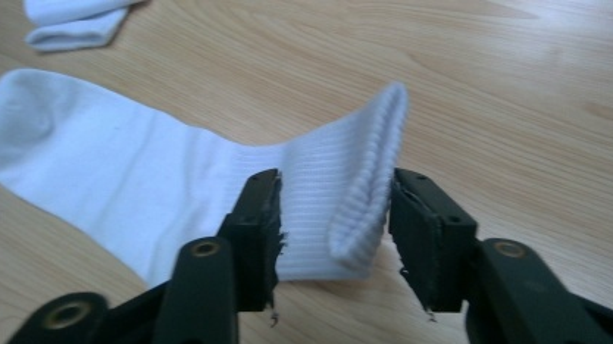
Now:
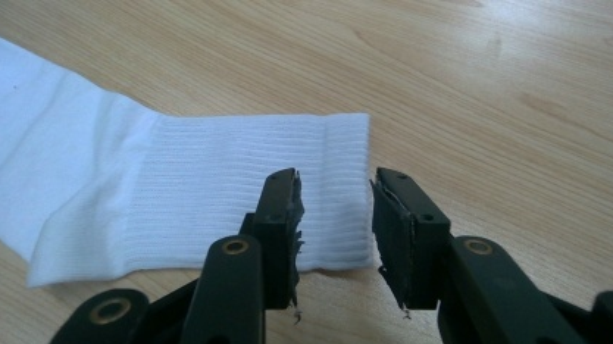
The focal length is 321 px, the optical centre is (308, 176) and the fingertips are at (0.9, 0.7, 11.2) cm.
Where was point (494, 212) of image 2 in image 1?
[566, 223]
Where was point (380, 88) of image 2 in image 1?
[438, 108]
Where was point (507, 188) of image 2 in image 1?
[579, 199]
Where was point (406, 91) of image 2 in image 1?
[465, 109]
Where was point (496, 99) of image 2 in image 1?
[559, 110]
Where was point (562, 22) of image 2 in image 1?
out of view
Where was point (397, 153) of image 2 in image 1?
[461, 169]
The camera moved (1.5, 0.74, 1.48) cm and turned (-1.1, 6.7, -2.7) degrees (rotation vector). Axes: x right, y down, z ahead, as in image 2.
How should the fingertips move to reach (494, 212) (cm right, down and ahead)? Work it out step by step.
In image 1: (566, 223)
Lens distortion: small
With the camera's turn undone = (566, 223) rotated by (1.1, -6.7, 2.7) degrees = (507, 223)
Disparity in x = 507 - 494 = 13 px
Pixels from centre = 507 - 308 = 199 px
Depth = (focal length · move right - pixels from centre · move ahead) / disparity = (321 · 1.5 - 199 · 1.48) / 13 = (481.5 - 294.52) / 13 = 186.98 / 13 = 14.4 cm
Right of the camera = (x - centre x) · depth / focal length = (494 - 308) · 14.4 / 321 = 8.3 cm
Down from the camera = (y - centre y) · depth / focal length = (212 - 176) · 14.4 / 321 = 1.6 cm
From the fingertips = (right, down, depth) - fingertips = (8.3, 1.6, 14.4) - (0.9, 0.7, 11.2) = (7.4, 0.9, 3.2) cm
Between the fingers? no
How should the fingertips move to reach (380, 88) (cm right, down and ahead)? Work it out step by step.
In image 1: (438, 108)
Lens distortion: small
With the camera's turn undone = (438, 108) rotated by (1.1, -6.7, 2.7) degrees = (400, 109)
Disparity in y = 109 - 88 = 21 px
Pixels from centre = 109 - 176 = -67 px
Depth = (focal length · move down - pixels from centre · move ahead) / disparity = (321 · 0.74 - (-67) · 1.48) / 21 = (237.54 - (-99.16)) / 21 = 336.7 / 21 = 16.0 cm
Right of the camera = (x - centre x) · depth / focal length = (380 - 308) · 16.0 / 321 = 3.6 cm
Down from the camera = (y - centre y) · depth / focal length = (88 - 176) · 16.0 / 321 = -4.4 cm
From the fingertips = (right, down, depth) - fingertips = (3.6, -4.4, 16.0) - (0.9, 0.7, 11.2) = (2.7, -5.1, 4.8) cm
Between the fingers? no
